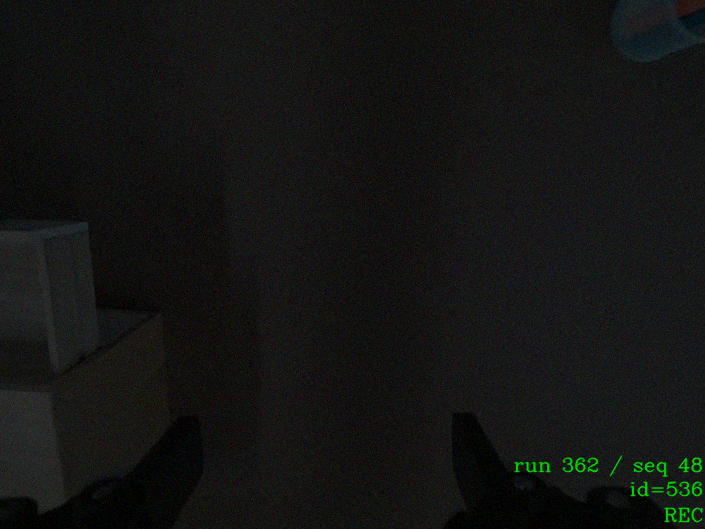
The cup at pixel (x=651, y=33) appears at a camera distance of 0.416 m.
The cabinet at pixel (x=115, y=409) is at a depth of 0.479 m.
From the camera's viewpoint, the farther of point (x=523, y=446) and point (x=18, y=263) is point (x=523, y=446).
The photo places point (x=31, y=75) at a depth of 0.508 m.
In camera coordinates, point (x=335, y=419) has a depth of 0.608 m.
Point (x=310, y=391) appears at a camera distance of 0.598 m.
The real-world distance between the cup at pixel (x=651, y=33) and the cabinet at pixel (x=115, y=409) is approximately 0.688 m.
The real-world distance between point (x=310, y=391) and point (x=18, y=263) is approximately 0.377 m.
